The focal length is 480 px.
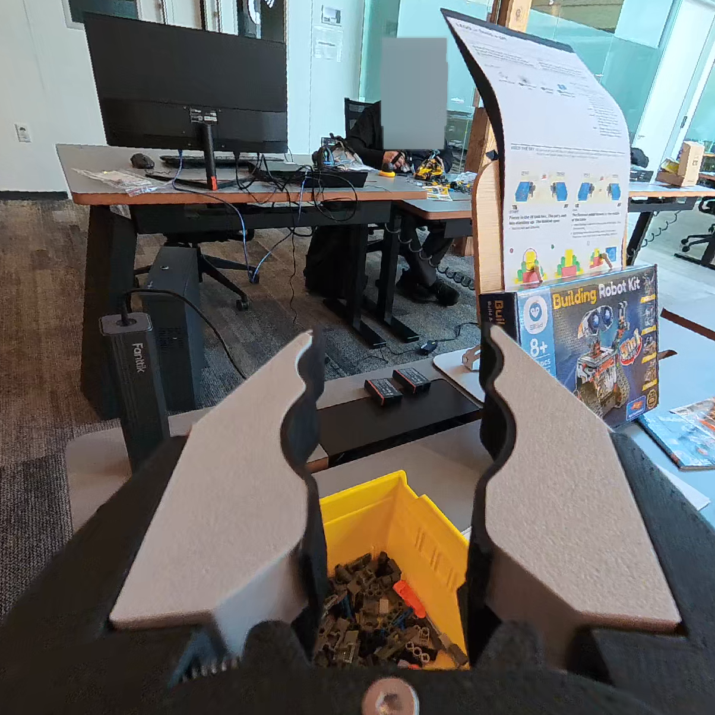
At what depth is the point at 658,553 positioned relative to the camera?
0.06 metres

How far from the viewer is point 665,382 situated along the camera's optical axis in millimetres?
825

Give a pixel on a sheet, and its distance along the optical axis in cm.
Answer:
(550,150), 62.9 cm

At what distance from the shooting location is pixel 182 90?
4.948ft

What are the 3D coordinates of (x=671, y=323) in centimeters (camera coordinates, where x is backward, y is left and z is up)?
(-107.6, -76.3, 7.7)

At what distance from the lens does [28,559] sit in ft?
4.14

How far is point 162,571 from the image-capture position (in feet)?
0.23

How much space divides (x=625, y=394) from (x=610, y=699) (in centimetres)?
71.1

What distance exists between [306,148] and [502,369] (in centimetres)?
509.3

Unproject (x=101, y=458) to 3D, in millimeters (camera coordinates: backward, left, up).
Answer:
(-582, 287, -120)

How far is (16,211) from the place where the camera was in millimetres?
3726

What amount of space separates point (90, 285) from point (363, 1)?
4.09m

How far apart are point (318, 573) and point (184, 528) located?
2.2 centimetres

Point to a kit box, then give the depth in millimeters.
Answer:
(594, 347), 605 millimeters

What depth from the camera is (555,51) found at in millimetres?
713

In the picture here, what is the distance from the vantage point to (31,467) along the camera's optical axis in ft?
5.05
